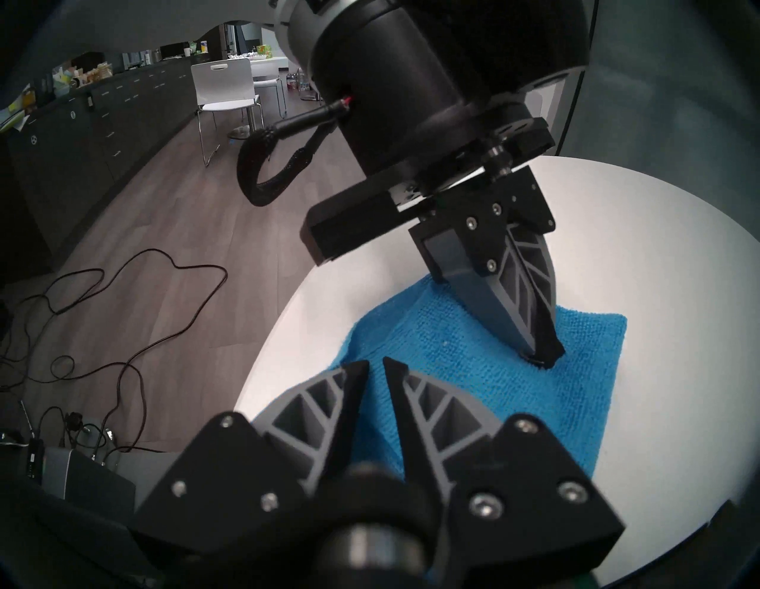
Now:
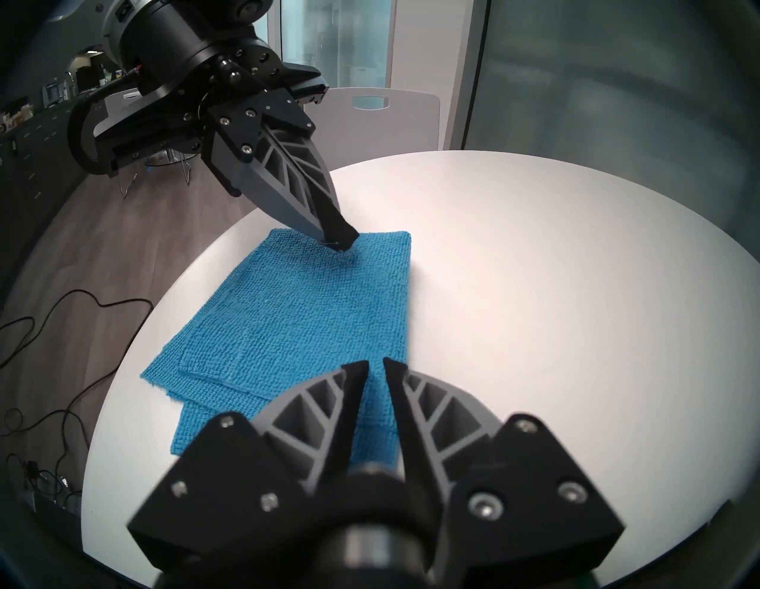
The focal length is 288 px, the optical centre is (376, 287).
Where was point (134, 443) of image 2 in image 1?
hidden
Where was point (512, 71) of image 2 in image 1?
[614, 77]
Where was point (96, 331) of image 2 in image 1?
[168, 291]
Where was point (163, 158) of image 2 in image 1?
[245, 131]
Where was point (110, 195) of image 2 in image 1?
[191, 163]
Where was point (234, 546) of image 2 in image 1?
on the gripper
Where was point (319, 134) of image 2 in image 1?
hidden
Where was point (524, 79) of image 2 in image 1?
[626, 87]
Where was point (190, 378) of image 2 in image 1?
hidden
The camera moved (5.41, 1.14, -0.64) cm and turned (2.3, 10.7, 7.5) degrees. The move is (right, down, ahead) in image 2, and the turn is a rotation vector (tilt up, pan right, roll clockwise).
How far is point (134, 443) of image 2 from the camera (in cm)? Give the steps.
In image 1: hidden, so can't triangulate
Estimated depth ≈ 10.6 cm
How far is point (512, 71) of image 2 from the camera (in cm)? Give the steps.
In image 1: (614, 77)
Lens distortion: too large to triangulate
Estimated depth ≈ 83.1 cm
